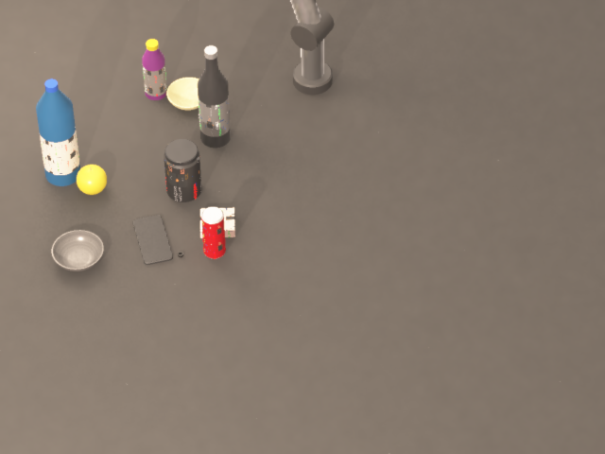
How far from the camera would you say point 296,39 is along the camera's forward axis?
17.895ft

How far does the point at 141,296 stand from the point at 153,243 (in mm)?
160

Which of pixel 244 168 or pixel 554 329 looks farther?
pixel 244 168

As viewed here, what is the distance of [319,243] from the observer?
523.7cm

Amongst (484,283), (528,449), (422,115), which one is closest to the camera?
(528,449)

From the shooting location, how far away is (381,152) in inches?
213.93

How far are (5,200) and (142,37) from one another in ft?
2.133

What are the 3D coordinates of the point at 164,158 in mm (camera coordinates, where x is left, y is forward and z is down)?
(331, 5253, -165)

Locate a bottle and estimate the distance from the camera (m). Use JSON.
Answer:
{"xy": [154, 72], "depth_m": 5.487}

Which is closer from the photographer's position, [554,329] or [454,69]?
[554,329]

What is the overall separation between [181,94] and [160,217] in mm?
426

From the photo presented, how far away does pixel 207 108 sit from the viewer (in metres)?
5.347

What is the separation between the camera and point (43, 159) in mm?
5329

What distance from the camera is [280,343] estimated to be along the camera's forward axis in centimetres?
503.5

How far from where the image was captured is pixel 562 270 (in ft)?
16.980

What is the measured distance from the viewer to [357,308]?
510.2 centimetres

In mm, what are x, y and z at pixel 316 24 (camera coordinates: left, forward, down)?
(-34, 5423, -504)

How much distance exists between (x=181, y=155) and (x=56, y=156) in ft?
1.017
